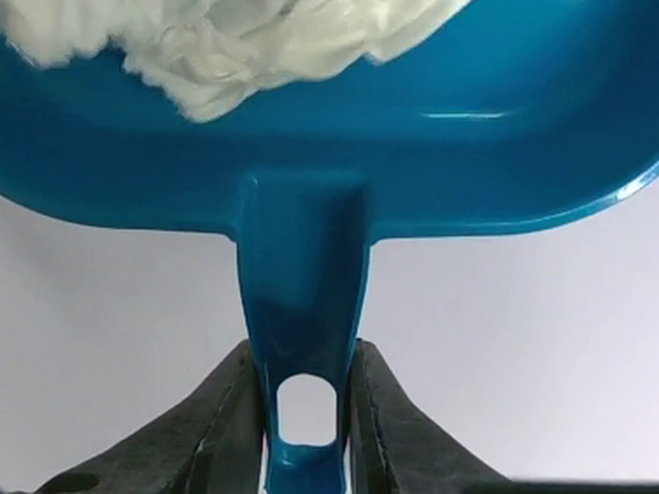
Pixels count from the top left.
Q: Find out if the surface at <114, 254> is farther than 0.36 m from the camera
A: Nope.
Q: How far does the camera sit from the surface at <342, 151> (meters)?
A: 0.115 m.
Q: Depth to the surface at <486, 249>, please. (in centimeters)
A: 20.5 cm.
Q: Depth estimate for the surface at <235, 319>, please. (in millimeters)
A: 212 mm.
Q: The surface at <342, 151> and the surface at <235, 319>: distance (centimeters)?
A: 11.0 cm.
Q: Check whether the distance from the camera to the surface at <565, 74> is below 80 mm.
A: Nope.
